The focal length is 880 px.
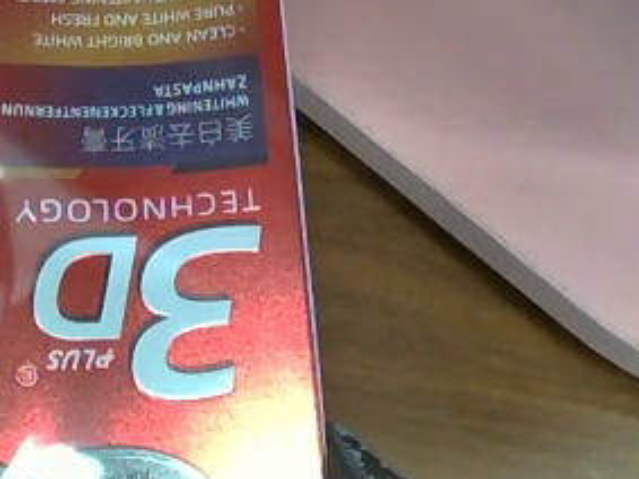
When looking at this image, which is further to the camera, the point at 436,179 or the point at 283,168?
the point at 436,179

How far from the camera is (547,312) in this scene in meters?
0.236

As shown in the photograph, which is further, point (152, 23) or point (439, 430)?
point (439, 430)

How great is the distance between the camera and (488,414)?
24.2 centimetres

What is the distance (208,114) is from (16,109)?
0.101ft

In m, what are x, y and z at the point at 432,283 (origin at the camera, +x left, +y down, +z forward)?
(-0.031, 0.013, 0.253)

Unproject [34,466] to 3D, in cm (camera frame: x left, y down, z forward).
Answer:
(4.0, 3.2, 11.8)

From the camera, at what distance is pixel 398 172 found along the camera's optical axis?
237mm

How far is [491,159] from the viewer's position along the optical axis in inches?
9.22

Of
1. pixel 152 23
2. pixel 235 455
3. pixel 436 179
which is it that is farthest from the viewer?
pixel 436 179

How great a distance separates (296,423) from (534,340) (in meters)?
0.138

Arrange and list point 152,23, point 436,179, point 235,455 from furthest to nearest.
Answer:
point 436,179 > point 152,23 > point 235,455

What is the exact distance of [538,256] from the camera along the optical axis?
8.94 inches

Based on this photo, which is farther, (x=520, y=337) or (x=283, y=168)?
(x=520, y=337)

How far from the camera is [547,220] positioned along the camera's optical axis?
230 mm

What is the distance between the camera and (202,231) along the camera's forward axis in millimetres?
135

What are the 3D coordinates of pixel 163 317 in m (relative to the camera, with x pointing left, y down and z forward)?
(0.023, 0.012, 0.129)

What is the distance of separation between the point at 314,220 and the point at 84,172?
0.125 metres

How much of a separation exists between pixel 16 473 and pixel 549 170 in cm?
16.1

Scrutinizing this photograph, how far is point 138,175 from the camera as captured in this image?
136mm

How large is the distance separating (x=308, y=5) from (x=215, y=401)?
0.148 metres

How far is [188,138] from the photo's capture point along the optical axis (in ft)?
0.458
